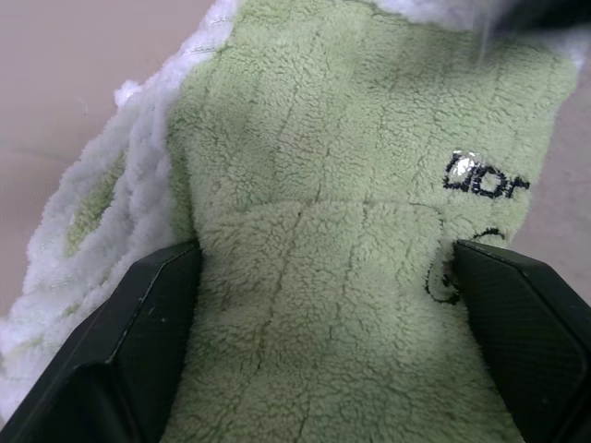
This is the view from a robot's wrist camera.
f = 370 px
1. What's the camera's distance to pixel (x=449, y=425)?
Looks like 2.8 inches.
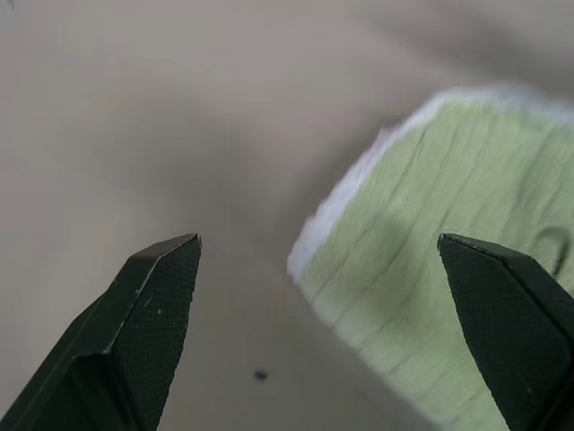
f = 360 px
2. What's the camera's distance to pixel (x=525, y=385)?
Looks like 2.6 inches.
